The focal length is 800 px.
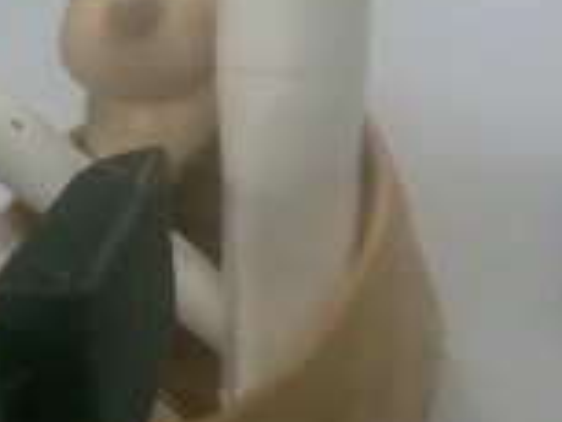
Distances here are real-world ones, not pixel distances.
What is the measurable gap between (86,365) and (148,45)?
6.8cm

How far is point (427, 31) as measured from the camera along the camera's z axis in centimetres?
26.9

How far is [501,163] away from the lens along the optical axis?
22.5 cm

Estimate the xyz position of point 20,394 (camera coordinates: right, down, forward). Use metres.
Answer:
(-0.023, 0.016, 0.073)

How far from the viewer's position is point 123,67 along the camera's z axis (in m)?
0.129

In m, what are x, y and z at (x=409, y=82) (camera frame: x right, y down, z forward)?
(0.041, -0.041, 0.255)

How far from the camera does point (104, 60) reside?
0.129 meters

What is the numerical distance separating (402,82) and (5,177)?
0.155 metres

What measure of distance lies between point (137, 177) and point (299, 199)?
3.3 cm

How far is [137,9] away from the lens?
0.405 feet

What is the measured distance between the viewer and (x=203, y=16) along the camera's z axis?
0.131 meters

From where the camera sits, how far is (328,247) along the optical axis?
0.124 meters

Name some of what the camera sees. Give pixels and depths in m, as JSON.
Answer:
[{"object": "holder", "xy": [314, 416], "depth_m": 0.115}]

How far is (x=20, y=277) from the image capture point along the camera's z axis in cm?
7.3

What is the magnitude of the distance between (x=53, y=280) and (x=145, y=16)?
63 mm
